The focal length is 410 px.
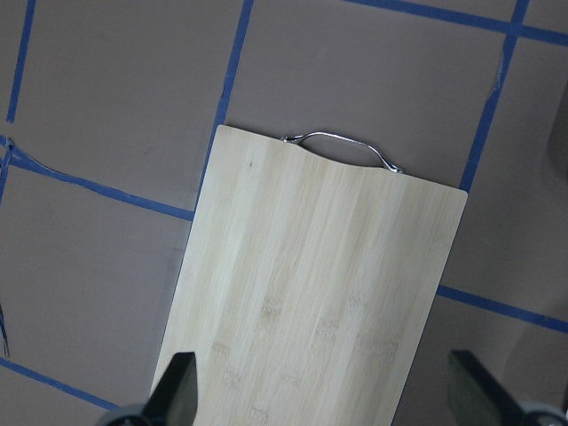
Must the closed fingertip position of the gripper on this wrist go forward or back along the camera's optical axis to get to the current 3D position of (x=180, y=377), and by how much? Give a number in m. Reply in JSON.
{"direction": "back", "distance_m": 0.033}

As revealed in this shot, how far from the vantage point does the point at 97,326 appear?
0.46 m

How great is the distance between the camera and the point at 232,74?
1.330 ft

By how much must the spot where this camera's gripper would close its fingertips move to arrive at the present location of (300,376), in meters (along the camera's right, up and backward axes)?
(0.001, -0.101, -0.242)

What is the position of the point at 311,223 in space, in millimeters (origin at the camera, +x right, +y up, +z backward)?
(24, -8, -389)

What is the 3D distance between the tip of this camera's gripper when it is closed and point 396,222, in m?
0.24

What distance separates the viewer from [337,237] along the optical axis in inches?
15.15

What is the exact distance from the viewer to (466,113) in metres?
0.37

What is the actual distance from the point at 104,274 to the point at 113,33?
0.840 feet

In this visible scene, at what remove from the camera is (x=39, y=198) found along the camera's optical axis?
0.46 metres

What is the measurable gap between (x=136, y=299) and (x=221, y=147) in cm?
19.1

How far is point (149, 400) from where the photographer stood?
0.12 metres

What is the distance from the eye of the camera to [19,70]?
0.45 metres

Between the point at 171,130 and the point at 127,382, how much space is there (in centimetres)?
28.1

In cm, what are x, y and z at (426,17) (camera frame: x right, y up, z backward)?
(12.5, 17.7, -36.8)

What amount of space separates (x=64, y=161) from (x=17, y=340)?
0.22 metres

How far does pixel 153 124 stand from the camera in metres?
0.43

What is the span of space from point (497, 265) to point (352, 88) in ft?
0.69

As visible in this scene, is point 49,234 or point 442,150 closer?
point 442,150

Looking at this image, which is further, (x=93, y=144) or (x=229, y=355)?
(x=93, y=144)

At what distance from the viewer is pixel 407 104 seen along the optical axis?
0.38 m

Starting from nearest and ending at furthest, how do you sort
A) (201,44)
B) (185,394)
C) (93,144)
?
(185,394) < (201,44) < (93,144)

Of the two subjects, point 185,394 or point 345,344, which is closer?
point 185,394

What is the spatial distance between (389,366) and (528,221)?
0.18 meters

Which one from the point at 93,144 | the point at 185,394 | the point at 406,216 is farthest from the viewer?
the point at 93,144

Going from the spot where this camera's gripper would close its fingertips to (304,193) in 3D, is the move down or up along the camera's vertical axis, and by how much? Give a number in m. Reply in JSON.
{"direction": "up", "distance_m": 0.077}

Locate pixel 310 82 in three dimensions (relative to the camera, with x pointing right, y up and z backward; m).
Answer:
(0.023, 0.126, -0.391)
